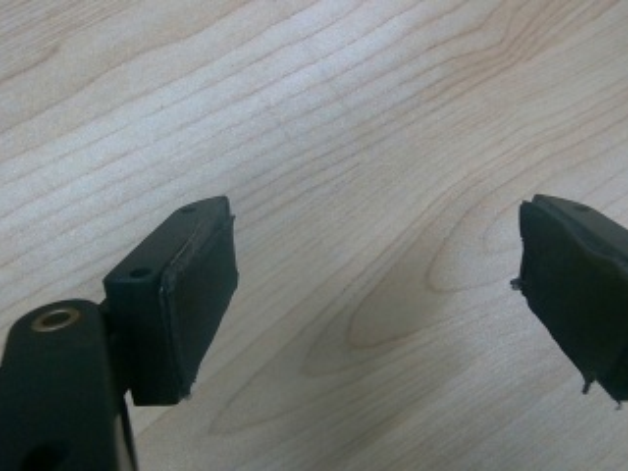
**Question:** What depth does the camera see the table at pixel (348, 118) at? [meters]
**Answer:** 0.139 m

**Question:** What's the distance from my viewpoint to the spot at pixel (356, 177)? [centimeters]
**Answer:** 13.6 cm

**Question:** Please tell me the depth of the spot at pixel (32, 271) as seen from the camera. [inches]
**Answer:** 5.3 in

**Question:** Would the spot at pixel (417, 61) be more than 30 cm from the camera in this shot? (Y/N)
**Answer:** N

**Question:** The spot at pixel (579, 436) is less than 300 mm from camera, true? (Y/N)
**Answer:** Y

